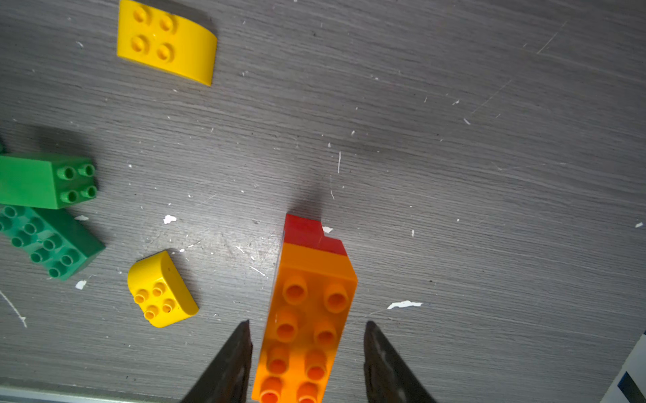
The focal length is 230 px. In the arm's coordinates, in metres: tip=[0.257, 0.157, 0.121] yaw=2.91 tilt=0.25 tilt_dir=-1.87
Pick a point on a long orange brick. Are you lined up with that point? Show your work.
Long orange brick: at (307, 324)
Going straight down, the gripper lands at: (312, 331)
Gap right in the picture ≈ -0.002 m
Gap up in the picture ≈ 0.001 m
Picture right, in the arm's axes = (cos(yaw), sin(yaw)) = (cos(2.91), sin(2.91)) = (-0.973, 0.230)
Picture up, in the arm's axes = (-sin(yaw), cos(yaw)) = (-0.230, -0.973)
Move = gap right · picture right + gap up · picture up = -0.002 · (-0.973, 0.230) + 0.001 · (-0.230, -0.973) = (0.002, -0.001) m
Target = tip + move = (0.257, 0.157) + (0.002, -0.001) = (0.259, 0.156) m
Length of the move = √(0.002² + (-0.001)²) = 0.002 m
Lined up (within 0.02 m)? 0.002 < 0.02, so yes
